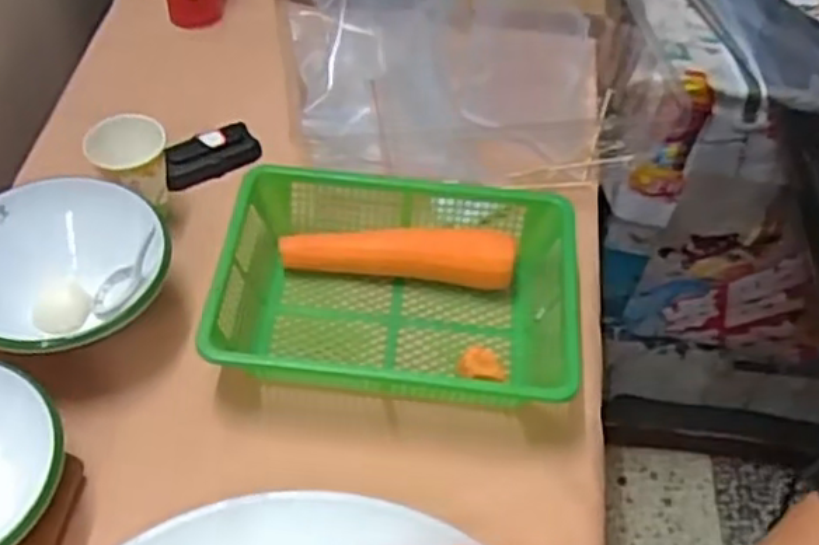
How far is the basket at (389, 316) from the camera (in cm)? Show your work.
Endpoints: (214, 270), (579, 306)
Actual size ~ 32.7 cm
Size in the image = sqrt((579 - 214)**2 + (306 - 270)**2) = 367 px
Focal length ~ 890 px
Depth = focal length * actual size / size in the image = 890 * 32.7 / 367 = 79.3 cm
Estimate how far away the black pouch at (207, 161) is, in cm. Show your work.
Endpoints: (166, 175), (259, 141)
Actual size ~ 10.3 cm
Size in the image = sqrt((259 - 166)**2 + (175 - 141)**2) = 99 px
Depth = focal length * actual size / size in the image = 890 * 10.3 / 99 = 92.6 cm
